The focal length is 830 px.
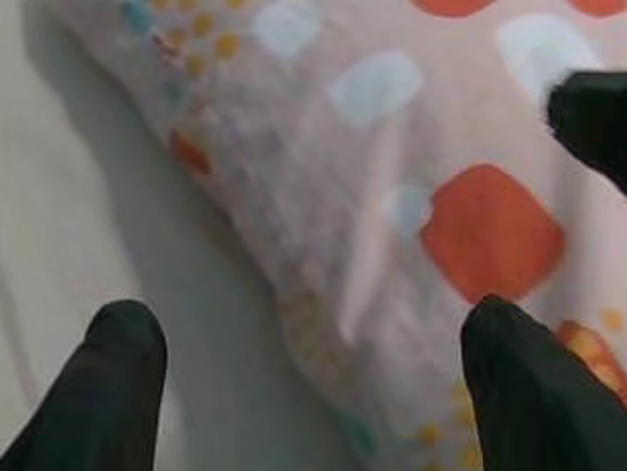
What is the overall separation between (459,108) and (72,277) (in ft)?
0.729

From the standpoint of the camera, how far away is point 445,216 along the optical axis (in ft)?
1.093

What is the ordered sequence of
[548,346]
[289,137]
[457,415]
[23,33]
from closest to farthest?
[548,346] < [457,415] < [289,137] < [23,33]

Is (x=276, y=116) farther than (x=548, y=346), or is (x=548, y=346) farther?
(x=276, y=116)

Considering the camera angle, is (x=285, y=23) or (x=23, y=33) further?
(x=23, y=33)

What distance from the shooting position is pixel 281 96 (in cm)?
37.7

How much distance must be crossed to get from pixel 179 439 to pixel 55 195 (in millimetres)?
159

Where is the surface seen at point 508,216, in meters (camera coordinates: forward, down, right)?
(0.326, -0.008, 0.075)

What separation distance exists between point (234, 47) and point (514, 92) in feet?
0.440

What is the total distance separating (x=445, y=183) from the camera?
0.340 meters

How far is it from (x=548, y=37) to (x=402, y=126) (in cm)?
8.1

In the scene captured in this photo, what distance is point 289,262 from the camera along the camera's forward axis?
0.356 m

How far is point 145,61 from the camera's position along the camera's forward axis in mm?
438

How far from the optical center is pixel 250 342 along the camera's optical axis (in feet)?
1.417

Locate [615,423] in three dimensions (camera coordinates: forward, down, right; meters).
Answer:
(0.080, 0.018, 0.028)

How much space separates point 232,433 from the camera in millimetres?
406

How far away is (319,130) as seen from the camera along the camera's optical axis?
1.188ft

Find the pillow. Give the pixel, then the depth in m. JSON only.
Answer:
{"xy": [463, 63], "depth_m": 0.366}
